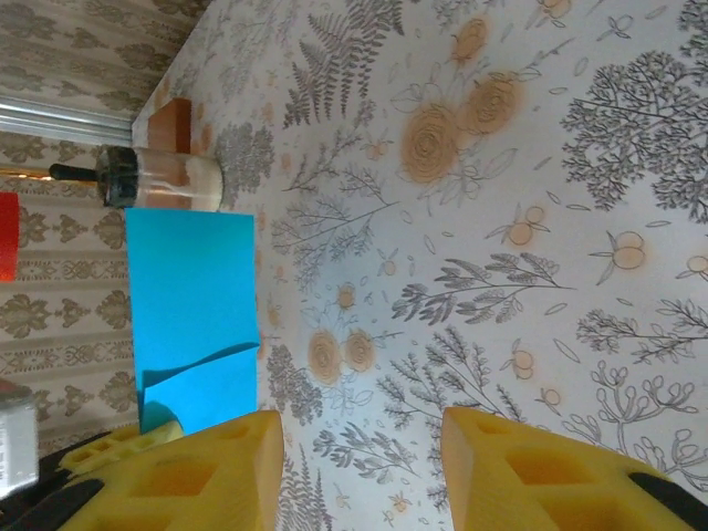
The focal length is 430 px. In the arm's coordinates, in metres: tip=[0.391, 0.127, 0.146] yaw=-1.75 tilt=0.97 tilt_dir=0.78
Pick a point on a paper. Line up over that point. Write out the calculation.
Paper: at (190, 259)
Going straight down, the gripper lands at: (604, 359)
Offset right in the image ≈ -0.196 m
Offset up in the image ≈ 0.051 m
Image right, in the arm's axes = (cos(yaw), sin(yaw)) = (cos(-1.75), sin(-1.75)) = (-0.178, -0.984)
Image up, in the arm's axes = (-sin(yaw), cos(yaw)) = (0.984, -0.178)
Move = offset right * image right + offset up * image up = -0.196 * (-0.178, -0.984) + 0.051 * (0.984, -0.178) = (0.085, 0.184) m
Goal = tip + move = (0.391, 0.127) + (0.085, 0.184) = (0.476, 0.311) m
Length of the move = sqrt(0.085^2 + 0.184^2) = 0.203 m
Lined up to begin with (within 0.02 m)? 0.203 >= 0.02, so no
